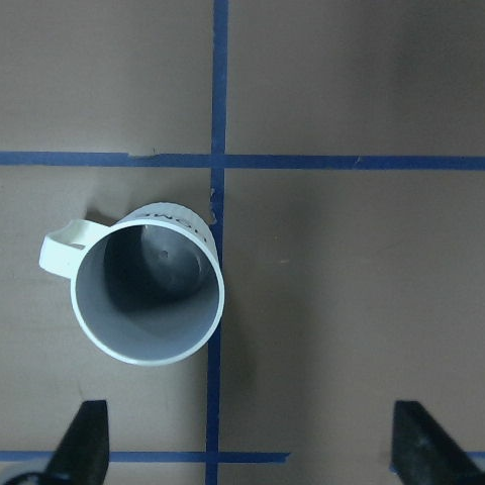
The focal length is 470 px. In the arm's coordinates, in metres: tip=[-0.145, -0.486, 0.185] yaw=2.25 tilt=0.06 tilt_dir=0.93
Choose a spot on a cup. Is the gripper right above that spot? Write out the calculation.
Cup: at (143, 273)
Going straight down, the gripper lands at: (225, 277)
Error right in the picture ≈ -0.061 m
Error up in the picture ≈ 0.006 m
Picture right, in the arm's axes = (cos(yaw), sin(yaw)) = (cos(2.25), sin(2.25)) = (-0.628, 0.778)
Picture up, in the arm's axes = (-sin(yaw), cos(yaw)) = (-0.778, -0.628)
Move = error right * picture right + error up * picture up = -0.061 * (-0.628, 0.778) + 0.006 * (-0.778, -0.628) = (0.034, -0.051) m
Goal = tip + move = (-0.145, -0.486) + (0.034, -0.051) = (-0.111, -0.537) m
Distance to move = sqrt(0.034^2 + (-0.051)^2) = 0.061 m
Lined up (within 0.02 m)? 0.061 >= 0.02, so no
